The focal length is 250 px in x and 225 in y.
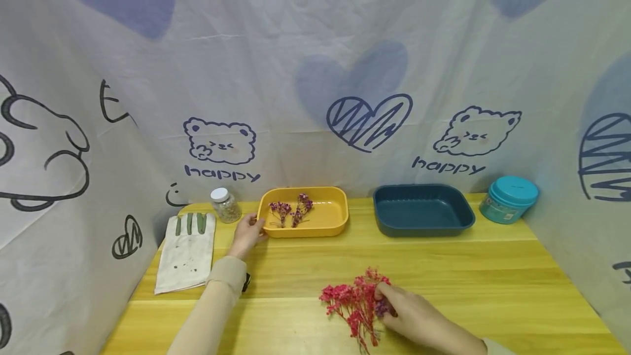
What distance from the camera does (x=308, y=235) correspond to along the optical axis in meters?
0.676

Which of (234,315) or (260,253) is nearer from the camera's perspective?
(234,315)

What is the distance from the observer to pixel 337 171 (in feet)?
2.260

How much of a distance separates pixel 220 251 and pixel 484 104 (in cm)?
75.0

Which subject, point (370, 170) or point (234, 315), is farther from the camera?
point (370, 170)

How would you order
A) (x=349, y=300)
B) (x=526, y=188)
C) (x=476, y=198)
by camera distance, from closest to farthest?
(x=349, y=300) < (x=526, y=188) < (x=476, y=198)

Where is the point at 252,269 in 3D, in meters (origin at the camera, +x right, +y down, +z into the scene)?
(-0.162, 0.254, 0.619)

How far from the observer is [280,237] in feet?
2.220

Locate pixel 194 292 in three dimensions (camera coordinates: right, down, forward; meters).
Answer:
(-0.291, 0.301, 0.584)

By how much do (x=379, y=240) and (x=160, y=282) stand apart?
555mm

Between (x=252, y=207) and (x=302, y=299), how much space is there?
35.0 centimetres

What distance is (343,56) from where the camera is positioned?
446mm

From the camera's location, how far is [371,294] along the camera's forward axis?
1.712 feet

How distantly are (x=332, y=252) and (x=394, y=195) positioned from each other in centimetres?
27.8

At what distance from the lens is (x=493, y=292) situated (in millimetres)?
548

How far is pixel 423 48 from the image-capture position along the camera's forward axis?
0.452 metres

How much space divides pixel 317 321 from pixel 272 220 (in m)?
0.310

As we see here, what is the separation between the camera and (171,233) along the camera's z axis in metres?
0.707

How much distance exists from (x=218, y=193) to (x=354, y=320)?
1.550ft

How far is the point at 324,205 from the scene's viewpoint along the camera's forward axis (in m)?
0.764

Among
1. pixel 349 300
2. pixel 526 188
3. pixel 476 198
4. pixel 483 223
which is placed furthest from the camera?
pixel 476 198

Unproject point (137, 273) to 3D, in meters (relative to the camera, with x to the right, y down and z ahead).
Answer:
(-0.436, 0.258, 0.600)
